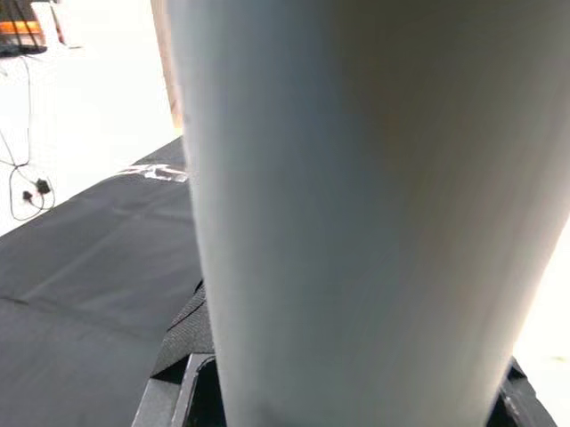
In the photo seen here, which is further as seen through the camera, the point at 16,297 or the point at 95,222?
the point at 95,222

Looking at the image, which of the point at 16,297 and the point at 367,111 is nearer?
the point at 367,111

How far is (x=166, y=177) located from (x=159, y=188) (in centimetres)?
4.6

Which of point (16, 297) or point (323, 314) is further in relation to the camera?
point (16, 297)

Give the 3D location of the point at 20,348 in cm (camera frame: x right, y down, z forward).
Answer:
(-25.9, 13.8, 35.3)

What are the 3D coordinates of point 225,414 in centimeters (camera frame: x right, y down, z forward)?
(-1.1, 3.9, 6.7)

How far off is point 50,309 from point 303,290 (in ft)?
1.47

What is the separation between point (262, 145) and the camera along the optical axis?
0.142 ft

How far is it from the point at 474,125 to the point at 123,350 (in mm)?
386

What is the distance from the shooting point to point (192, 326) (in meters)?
0.07

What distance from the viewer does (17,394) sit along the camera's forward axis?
310 millimetres

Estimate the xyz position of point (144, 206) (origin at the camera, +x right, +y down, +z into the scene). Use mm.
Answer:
(-235, -1, 605)

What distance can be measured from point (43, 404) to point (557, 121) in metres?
0.39

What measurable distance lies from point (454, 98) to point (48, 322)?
45.6cm

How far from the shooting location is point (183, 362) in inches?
2.67

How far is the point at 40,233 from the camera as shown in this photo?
0.54 meters

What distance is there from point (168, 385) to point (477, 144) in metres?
0.06

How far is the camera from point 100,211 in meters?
0.59

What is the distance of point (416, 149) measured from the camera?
4.1cm

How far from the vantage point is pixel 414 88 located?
3.9 cm

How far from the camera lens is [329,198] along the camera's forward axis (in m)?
0.04

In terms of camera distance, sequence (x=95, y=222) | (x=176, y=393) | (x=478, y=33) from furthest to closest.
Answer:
(x=95, y=222)
(x=176, y=393)
(x=478, y=33)

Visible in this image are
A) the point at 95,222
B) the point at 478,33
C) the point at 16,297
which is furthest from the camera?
the point at 95,222
